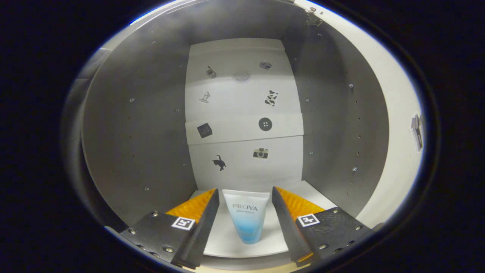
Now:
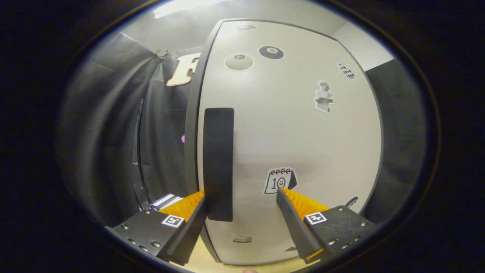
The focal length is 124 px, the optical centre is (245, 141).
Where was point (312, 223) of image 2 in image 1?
on the gripper
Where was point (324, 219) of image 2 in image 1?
on the gripper
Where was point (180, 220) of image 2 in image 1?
on the gripper
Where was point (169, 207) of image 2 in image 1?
on the gripper
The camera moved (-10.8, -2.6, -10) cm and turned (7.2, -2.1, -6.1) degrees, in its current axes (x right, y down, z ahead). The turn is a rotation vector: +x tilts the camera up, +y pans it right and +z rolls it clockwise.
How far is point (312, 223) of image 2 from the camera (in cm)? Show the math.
Match in image 1: it moves with the camera, so can't triangulate
Estimated depth ~ 6.0 cm
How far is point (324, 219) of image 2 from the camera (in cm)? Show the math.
Match in image 1: it moves with the camera, so can't triangulate
Estimated depth ~ 6.0 cm
